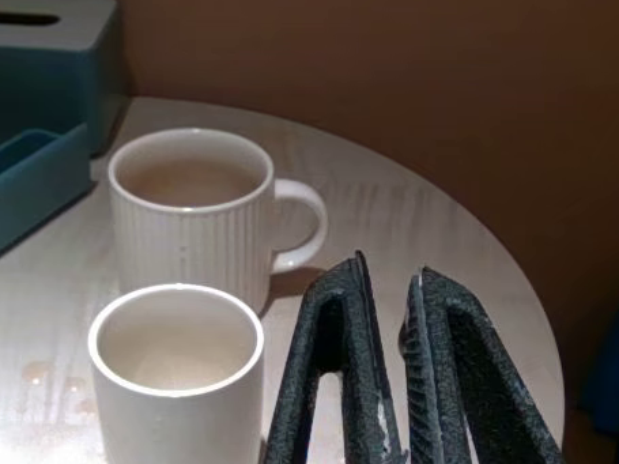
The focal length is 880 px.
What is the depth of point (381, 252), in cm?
60.9
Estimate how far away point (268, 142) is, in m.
0.728
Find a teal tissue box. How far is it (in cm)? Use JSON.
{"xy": [3, 59], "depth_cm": 63.1}
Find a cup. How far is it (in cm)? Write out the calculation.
Location: (172, 181)
Endpoints: (111, 200), (325, 235)
Apparent size = √((325 - 111)² + (235 - 200)²) = 217 px
Physical size ≈ 13.1 cm
Depth = focal length × physical size / apparent size = 880 × 13.1 / 217 = 53.1 cm
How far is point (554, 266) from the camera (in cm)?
94.2
